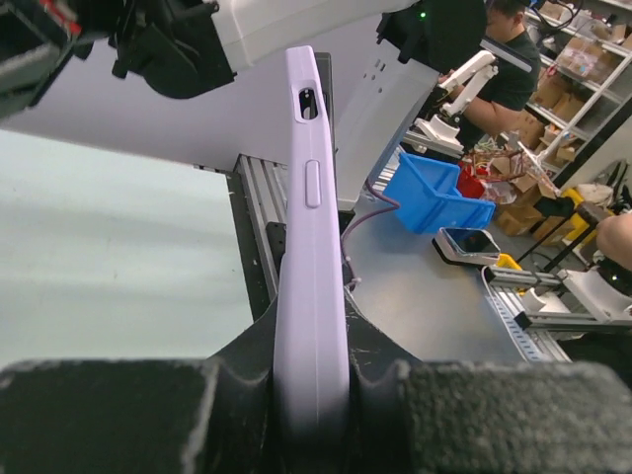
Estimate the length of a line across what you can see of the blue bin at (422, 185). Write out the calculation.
True size ~ 25.2 cm
Edge pixels: (387, 187), (493, 213)
Size in the image = sqrt((493 - 387)**2 + (213 - 187)**2) = 109 px
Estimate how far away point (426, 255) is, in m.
0.81
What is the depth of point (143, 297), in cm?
45.4
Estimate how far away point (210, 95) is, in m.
0.69
